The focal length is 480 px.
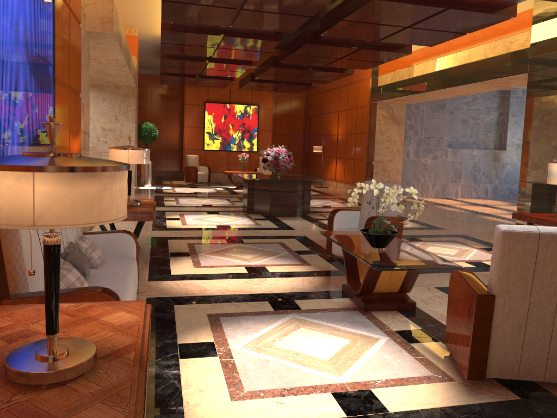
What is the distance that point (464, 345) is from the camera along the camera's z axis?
286 cm

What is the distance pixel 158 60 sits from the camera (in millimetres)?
16726

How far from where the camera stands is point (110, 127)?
39.8 feet

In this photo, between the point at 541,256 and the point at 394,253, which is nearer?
the point at 541,256

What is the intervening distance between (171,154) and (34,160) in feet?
60.2

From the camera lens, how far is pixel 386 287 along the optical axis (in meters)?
4.15

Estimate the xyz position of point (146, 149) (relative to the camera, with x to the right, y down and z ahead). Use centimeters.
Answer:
(-148, -45, 542)

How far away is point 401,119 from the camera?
552 inches

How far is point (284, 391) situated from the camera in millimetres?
2671

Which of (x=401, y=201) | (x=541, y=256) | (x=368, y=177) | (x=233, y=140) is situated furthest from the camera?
(x=233, y=140)

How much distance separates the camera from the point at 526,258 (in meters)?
2.63

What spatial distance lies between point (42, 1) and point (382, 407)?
3554mm

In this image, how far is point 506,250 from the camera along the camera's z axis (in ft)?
8.64

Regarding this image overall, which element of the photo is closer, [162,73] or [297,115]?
[162,73]

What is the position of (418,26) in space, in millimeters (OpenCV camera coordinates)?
(2156, -2513, 7420)

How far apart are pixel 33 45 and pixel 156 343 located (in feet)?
7.23

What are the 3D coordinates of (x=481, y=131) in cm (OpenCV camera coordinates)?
(636, -183, 1513)

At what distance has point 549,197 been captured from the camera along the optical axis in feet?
24.8

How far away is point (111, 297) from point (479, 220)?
901 centimetres

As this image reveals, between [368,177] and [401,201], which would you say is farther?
[368,177]

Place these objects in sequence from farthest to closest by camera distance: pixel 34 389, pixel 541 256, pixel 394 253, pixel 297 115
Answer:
pixel 297 115, pixel 394 253, pixel 541 256, pixel 34 389

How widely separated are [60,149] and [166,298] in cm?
175

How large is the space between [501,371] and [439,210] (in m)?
9.07
